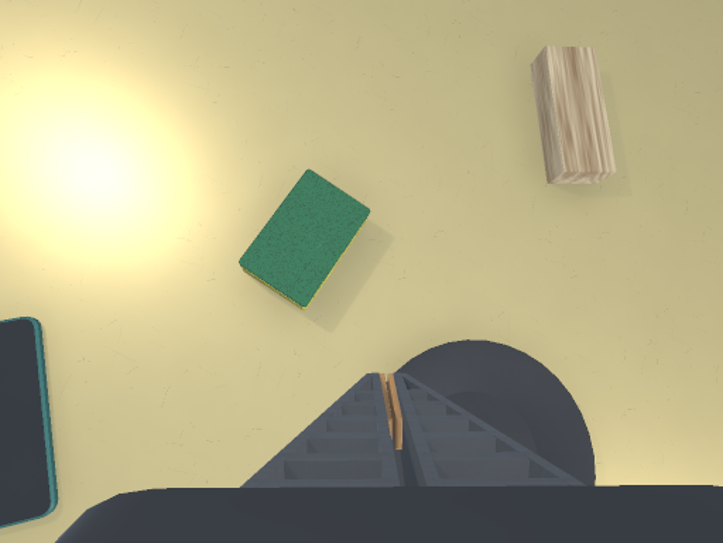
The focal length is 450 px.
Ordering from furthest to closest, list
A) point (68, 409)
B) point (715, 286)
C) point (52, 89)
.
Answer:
1. point (715, 286)
2. point (52, 89)
3. point (68, 409)

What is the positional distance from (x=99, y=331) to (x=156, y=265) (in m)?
0.066

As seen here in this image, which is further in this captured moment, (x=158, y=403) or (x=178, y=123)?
(x=178, y=123)

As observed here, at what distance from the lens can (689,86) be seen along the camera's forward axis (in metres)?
0.483

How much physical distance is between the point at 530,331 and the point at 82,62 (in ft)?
1.508

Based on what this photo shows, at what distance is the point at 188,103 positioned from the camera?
1.325ft

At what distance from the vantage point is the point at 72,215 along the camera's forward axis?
1.220 feet

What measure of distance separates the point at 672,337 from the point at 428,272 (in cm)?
23.8

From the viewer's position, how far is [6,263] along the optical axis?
358mm

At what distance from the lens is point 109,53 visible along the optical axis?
0.404 metres

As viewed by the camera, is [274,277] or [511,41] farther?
[511,41]

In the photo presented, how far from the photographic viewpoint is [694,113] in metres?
0.476

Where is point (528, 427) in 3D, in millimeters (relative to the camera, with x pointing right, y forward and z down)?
(141, 383, 131)

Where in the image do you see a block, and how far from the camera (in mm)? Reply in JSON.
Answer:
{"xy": [572, 116], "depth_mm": 421}

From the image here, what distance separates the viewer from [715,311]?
433 mm

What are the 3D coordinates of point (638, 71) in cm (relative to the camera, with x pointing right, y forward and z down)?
(29.1, 47.8, -21.0)

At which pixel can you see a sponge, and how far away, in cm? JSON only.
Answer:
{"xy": [304, 239], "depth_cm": 36.2}

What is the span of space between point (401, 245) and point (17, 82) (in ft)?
1.169

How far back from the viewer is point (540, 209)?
16.93 inches
